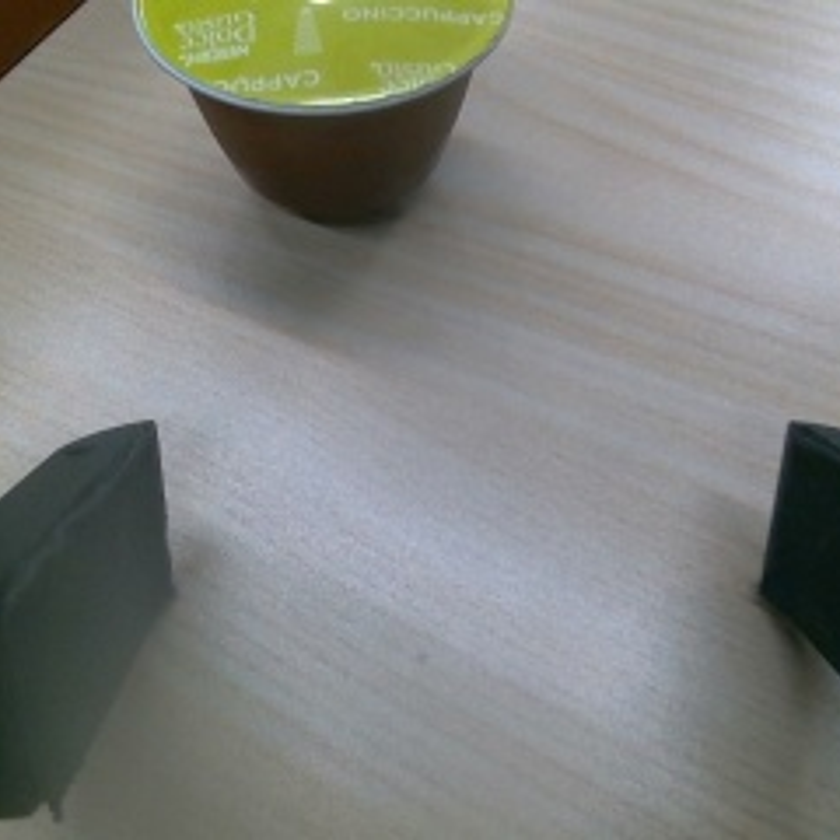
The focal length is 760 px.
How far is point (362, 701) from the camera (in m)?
0.100
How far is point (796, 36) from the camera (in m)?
0.159
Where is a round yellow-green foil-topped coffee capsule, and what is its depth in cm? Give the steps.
Pixel: (271, 54)
Edge pixels: (155, 56), (481, 56)
Size in the image = 481 - 155 = 326 px
True size ~ 4.3 cm
Depth = focal length * true size / size in the image = 760 * 4.3 / 326 = 10.0 cm
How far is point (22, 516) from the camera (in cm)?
6.9
